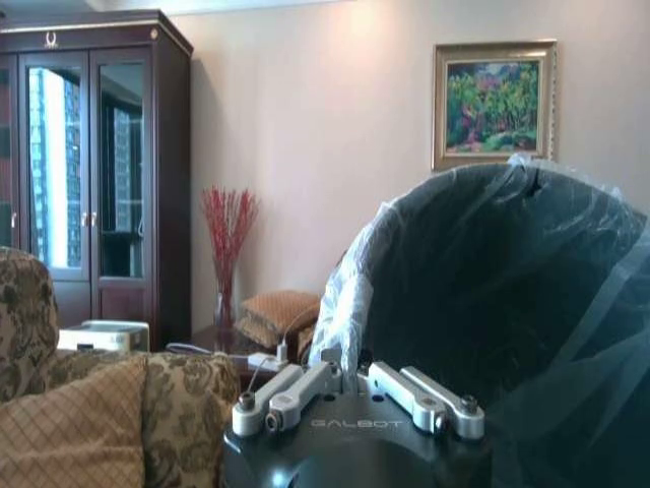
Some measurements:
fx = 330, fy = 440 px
Prompt: Is point x=159, y=163 farther from the camera than point x=212, y=258, or is it the other way around? Reply in plain English.
Response: Point x=212, y=258 is further away.

Prompt: Give me the range from the camera to point x=59, y=159. Answer in m. Reply in plain English.
Response: Around 2.3 metres.

Prompt: Say the depth of point x=253, y=326. Answer in m. Reply in plain English.
Response: It's 2.0 metres away.

Prompt: Please identify which of point x=82, y=114 and point x=201, y=454 is nearest the camera. Reply in plain English.
Response: Going with point x=201, y=454.

Prompt: Along the viewing direction, how far away is point x=392, y=31? Answer in m. Reply in plain English.
Response: Looks like 2.4 metres.

